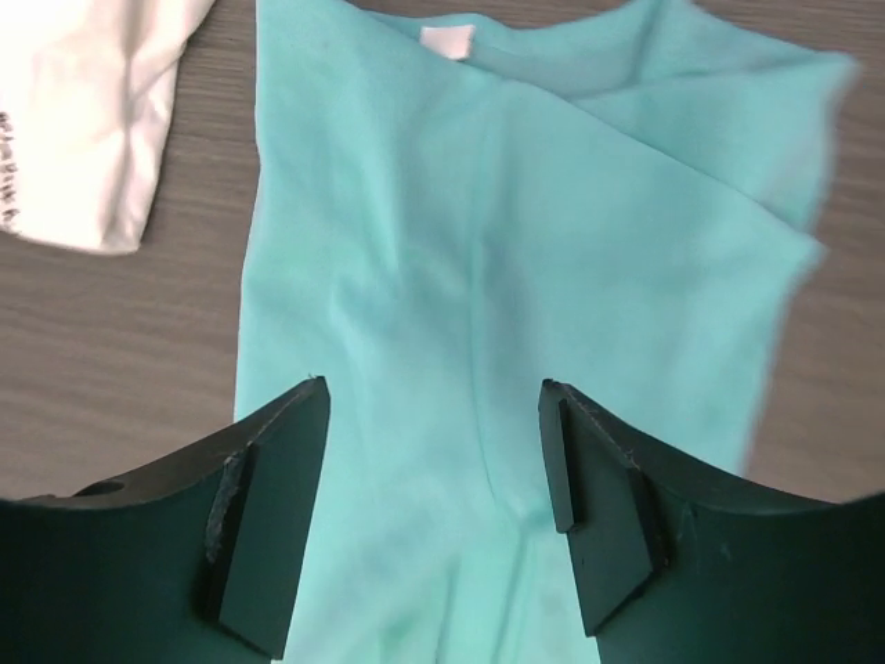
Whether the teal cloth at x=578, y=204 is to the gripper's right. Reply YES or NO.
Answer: YES.
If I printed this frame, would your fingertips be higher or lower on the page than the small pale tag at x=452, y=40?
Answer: Lower.
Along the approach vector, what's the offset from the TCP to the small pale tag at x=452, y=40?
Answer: About 166mm.
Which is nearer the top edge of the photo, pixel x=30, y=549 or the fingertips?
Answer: The fingertips.
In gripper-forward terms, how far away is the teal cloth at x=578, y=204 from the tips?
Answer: About 109mm.
